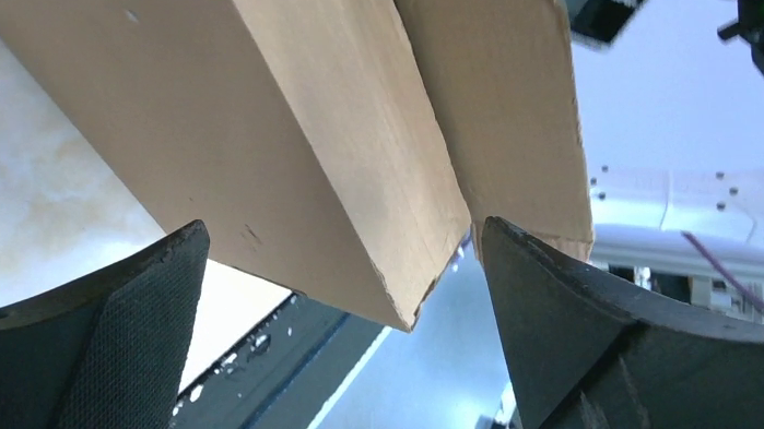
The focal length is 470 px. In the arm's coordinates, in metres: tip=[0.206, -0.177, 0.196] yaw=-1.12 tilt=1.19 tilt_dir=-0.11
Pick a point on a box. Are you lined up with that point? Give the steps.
Box: at (196, 20)
Spot straight below the gripper: (80, 206)
Gap right in the picture ≈ -0.040 m, ignoring height (the point only appears right of the landing spot because of the viewpoint)
Gap up in the picture ≈ 0.060 m
Picture right, in the arm's axes = (cos(yaw), sin(yaw)) = (cos(-1.12), sin(-1.12)) = (0.436, -0.900)
Picture up, in the arm's axes = (-sin(yaw), cos(yaw)) = (0.900, 0.436)
Move = gap right × picture right + gap up × picture up = -0.040 × (0.436, -0.900) + 0.060 × (0.900, 0.436) = (0.037, 0.062) m
Target = tip + move = (0.206, -0.177) + (0.037, 0.062) = (0.243, -0.115) m
Distance to move = √(0.037² + 0.062²) = 0.072 m
Lined up (within 0.02 m)? 0.072 ≥ 0.02, so no
